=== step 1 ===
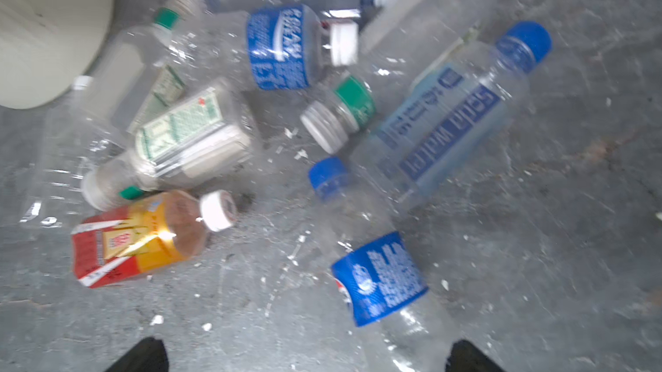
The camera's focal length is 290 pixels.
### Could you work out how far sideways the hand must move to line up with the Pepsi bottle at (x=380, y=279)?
right: 4.8cm

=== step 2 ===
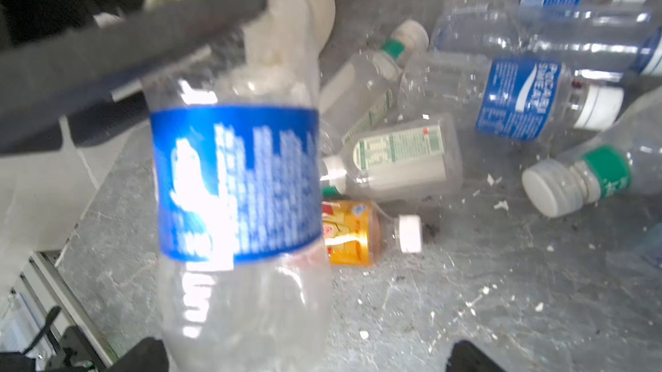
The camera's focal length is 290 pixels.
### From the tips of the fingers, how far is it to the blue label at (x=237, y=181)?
5.6cm

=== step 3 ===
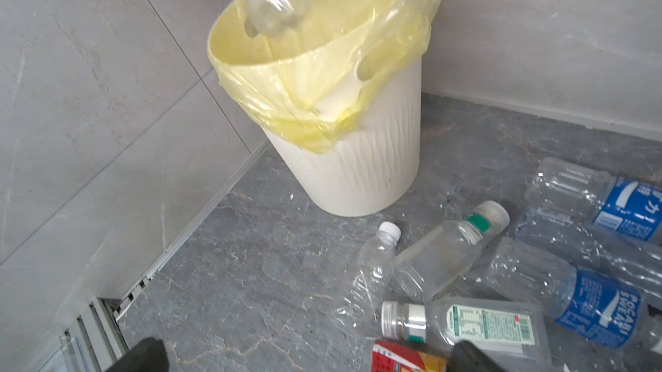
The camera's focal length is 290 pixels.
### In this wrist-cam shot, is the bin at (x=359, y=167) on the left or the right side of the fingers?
right

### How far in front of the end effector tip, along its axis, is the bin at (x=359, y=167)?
30.0cm

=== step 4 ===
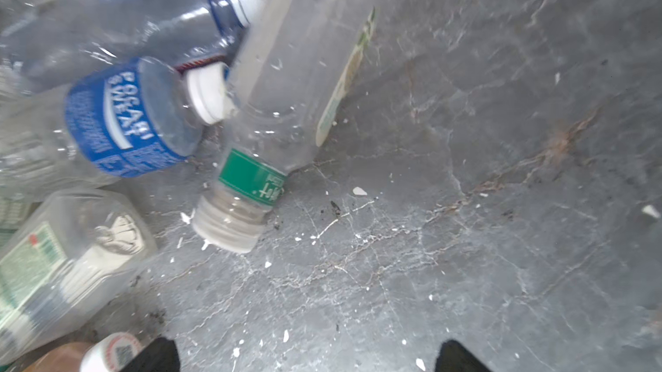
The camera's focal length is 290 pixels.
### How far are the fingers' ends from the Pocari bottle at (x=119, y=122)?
14.6cm

